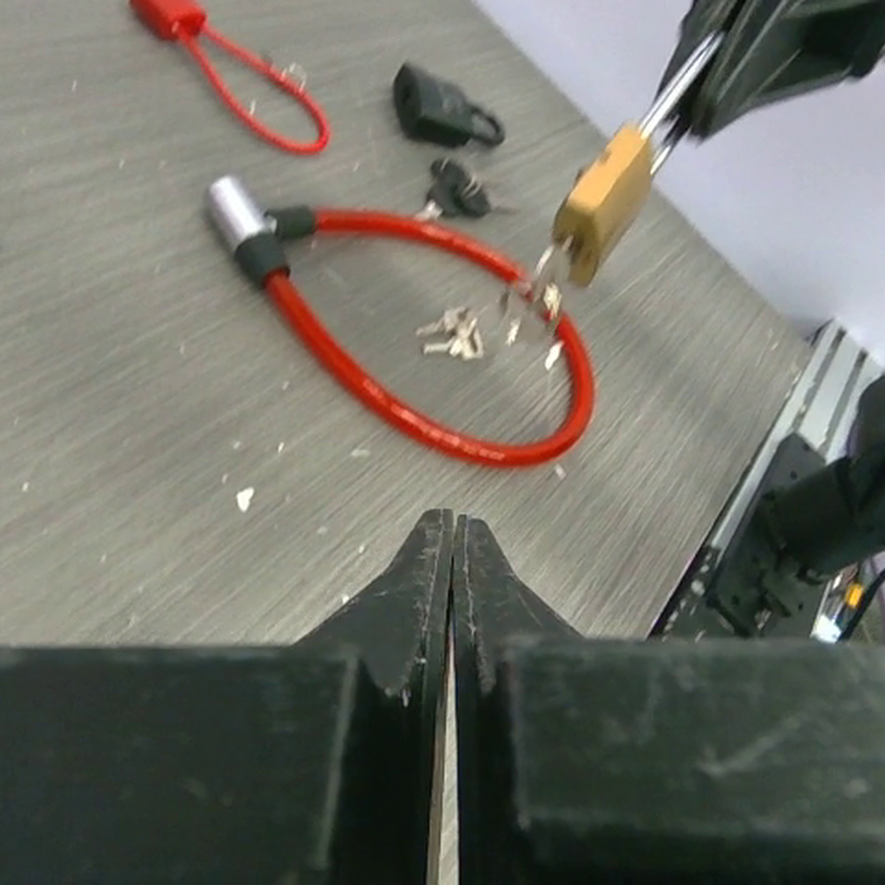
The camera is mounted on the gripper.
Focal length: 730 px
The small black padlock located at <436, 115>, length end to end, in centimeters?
About 8.7 centimeters.
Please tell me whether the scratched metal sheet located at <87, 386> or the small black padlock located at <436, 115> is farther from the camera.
The small black padlock.
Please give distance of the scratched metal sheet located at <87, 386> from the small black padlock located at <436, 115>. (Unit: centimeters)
About 31.6 centimeters.
